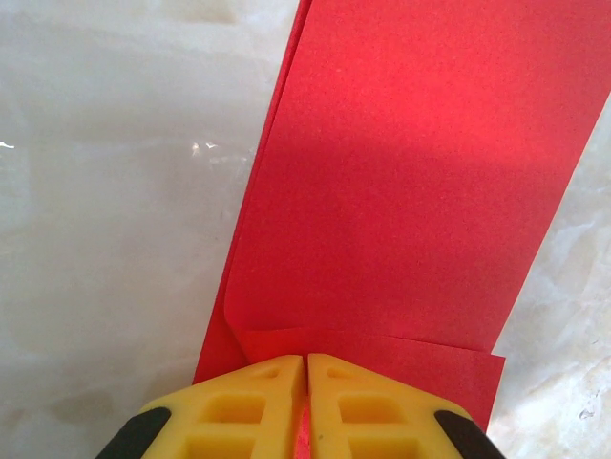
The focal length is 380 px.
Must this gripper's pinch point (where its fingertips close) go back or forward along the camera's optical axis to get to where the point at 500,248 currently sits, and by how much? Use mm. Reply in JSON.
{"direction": "forward", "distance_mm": 22}

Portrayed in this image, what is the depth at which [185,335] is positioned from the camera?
0.077m

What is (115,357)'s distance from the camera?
72 mm

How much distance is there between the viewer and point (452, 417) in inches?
2.42

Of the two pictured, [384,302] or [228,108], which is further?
[384,302]

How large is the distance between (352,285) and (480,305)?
0.168ft

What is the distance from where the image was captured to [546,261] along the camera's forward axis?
0.417ft

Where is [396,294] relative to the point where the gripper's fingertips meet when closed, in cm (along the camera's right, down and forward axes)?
(2.5, -1.8, 0.8)

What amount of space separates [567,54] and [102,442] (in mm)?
152

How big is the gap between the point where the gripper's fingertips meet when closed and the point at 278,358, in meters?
0.012

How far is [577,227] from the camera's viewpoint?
13.0cm

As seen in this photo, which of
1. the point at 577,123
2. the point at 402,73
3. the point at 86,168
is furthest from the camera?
the point at 577,123

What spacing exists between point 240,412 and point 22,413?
0.039 m

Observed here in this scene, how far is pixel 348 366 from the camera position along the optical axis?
0.265 ft

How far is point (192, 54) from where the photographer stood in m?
0.064

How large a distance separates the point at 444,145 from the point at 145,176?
7.2 cm

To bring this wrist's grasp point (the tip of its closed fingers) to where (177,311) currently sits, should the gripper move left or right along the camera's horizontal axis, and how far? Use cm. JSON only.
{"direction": "left", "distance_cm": 2.5}

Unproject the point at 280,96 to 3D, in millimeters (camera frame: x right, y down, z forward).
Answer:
(-4, -26, 73)

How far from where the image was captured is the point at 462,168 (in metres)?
0.100

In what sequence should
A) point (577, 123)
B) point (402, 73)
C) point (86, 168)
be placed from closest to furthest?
point (86, 168) < point (402, 73) < point (577, 123)

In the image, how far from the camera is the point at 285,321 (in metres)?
0.088

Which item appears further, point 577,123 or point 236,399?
point 577,123

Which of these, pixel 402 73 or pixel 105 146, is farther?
pixel 402 73

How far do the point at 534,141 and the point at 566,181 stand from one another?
23 millimetres

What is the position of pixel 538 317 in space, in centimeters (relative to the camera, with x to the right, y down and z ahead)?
(8.7, 3.1, 13.5)

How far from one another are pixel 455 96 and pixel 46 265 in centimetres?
9.6

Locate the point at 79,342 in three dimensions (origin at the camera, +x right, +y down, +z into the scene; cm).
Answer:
(-4.1, 2.0, 6.9)
